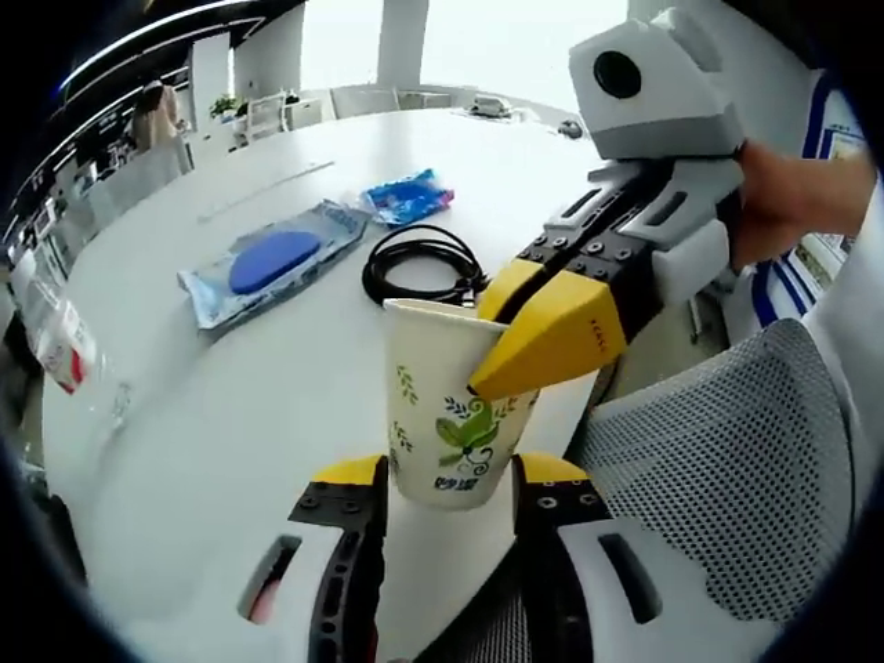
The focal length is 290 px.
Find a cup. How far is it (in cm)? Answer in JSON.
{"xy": [452, 438], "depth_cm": 9.9}
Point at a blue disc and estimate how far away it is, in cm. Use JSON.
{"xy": [281, 252], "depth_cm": 25.7}
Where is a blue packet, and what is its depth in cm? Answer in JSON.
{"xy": [406, 200], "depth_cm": 35.6}
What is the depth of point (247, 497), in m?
0.122
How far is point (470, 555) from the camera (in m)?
0.123
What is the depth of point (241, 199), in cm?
36.9
